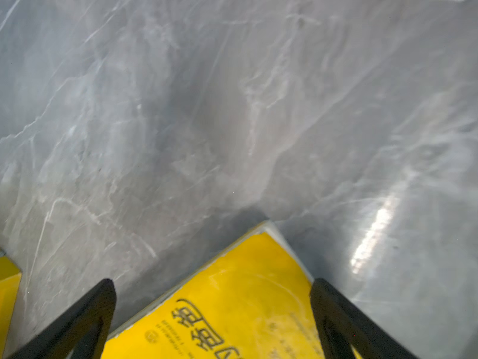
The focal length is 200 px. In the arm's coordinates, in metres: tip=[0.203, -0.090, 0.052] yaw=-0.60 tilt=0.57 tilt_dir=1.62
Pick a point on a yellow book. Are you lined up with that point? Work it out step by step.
Yellow book: pixel (237, 310)
Where the gripper would land: (221, 270)
Offset right in the picture ~ 0.009 m
Offset up in the picture ~ -0.019 m
Picture right, in the arm's axes = (cos(yaw), sin(yaw)) = (cos(-0.60), sin(-0.60)) = (0.825, -0.565)
Picture up, in the arm's axes = (-sin(yaw), cos(yaw)) = (0.565, 0.825)
Move = offset right * picture right + offset up * picture up = 0.009 * (0.825, -0.565) + (-0.019) * (0.565, 0.825) = (-0.003, -0.021) m
New position = tip + move = (0.203, -0.090) + (-0.003, -0.021) = (0.200, -0.111) m
Length of the move = sqrt((-0.003)**2 + (-0.021)**2) = 0.021 m
Lined up (within 0.02 m)? 0.021 >= 0.02, so no
